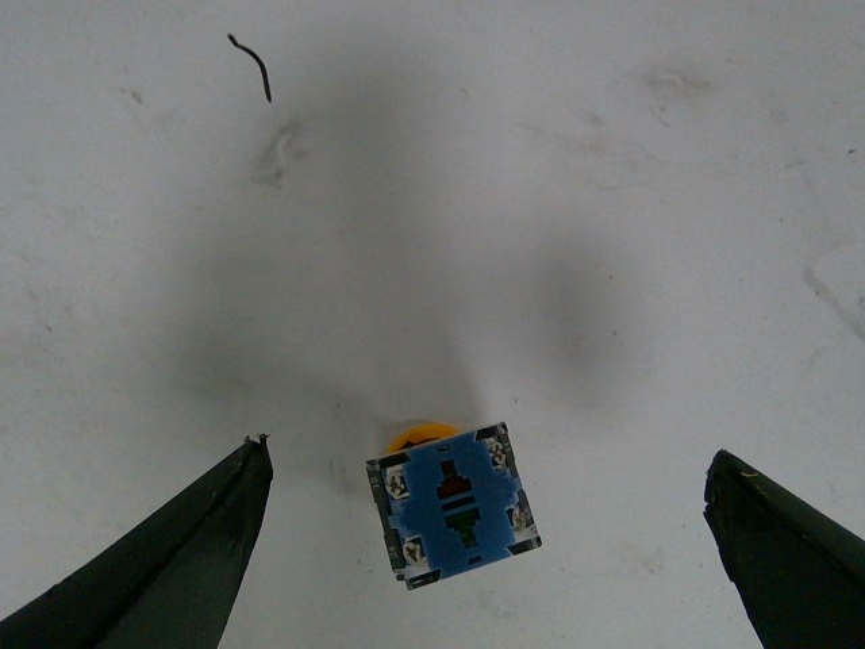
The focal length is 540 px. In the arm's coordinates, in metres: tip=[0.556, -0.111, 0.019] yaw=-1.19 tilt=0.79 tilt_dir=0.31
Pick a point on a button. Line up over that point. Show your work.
Button: pixel (454, 503)
Where the gripper would land: (463, 450)
Gap right in the image ≈ -0.001 m
Gap up in the image ≈ -0.011 m
Image right, in the arm's axes = (cos(yaw), sin(yaw)) = (cos(-1.19), sin(-1.19)) = (0.372, -0.928)
Image up, in the arm's axes = (-sin(yaw), cos(yaw)) = (0.928, 0.372)
Move = gap right × image right + gap up × image up = -0.001 × (0.372, -0.928) + (-0.011) × (0.928, 0.372) = (-0.011, -0.003) m
New position = tip + move = (0.556, -0.111) + (-0.011, -0.003) = (0.545, -0.114) m
Distance to move = √((-0.011)² + (-0.003)²) = 0.011 m
Already lined up (within 0.02 m)? 0.011 < 0.02, so yes
